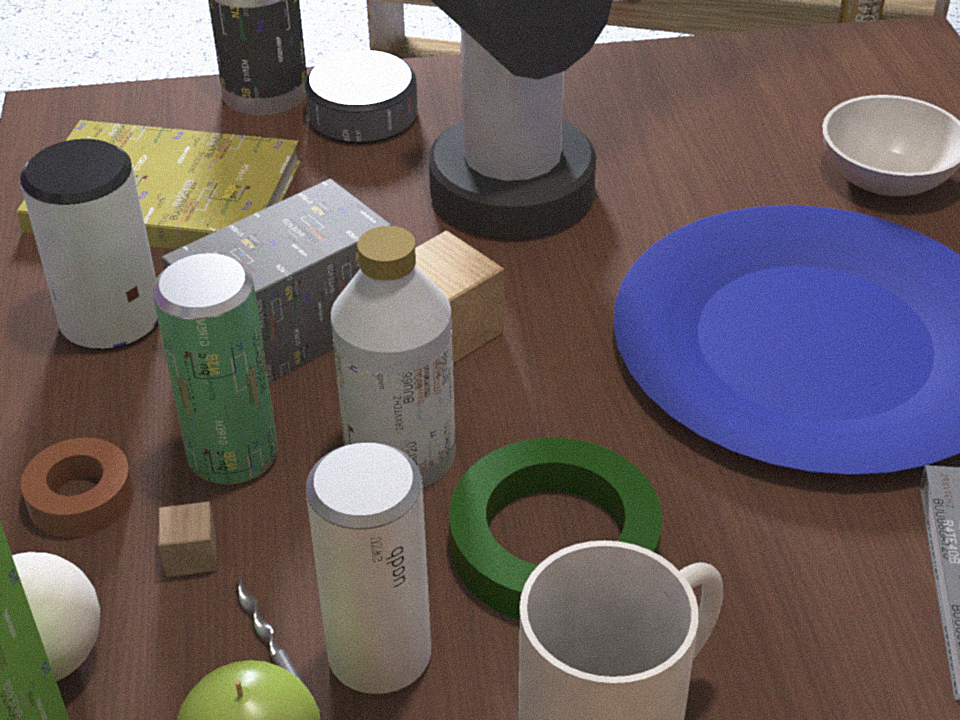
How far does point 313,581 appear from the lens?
2.589ft

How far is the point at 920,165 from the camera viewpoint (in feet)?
3.498

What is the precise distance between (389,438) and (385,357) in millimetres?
60

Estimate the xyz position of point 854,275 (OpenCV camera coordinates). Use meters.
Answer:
(0.250, -0.056, 0.972)

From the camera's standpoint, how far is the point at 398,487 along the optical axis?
65.8cm

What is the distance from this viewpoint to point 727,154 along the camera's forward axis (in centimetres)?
108.6

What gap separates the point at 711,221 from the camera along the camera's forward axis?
1.001 metres

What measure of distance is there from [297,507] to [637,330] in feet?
0.804

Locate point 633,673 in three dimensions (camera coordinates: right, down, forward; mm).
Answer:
(76, 156, 722)

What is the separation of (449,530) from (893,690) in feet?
0.821

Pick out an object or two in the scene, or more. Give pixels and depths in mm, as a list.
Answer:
- can [217,367]: 777 mm

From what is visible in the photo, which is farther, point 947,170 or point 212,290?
point 947,170

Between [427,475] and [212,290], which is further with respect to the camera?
[427,475]

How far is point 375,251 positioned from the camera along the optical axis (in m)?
0.752

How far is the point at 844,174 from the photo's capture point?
103.4cm

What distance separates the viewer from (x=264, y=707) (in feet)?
2.157

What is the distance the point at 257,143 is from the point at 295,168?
33 millimetres

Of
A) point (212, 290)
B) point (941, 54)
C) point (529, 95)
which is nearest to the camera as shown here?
point (212, 290)
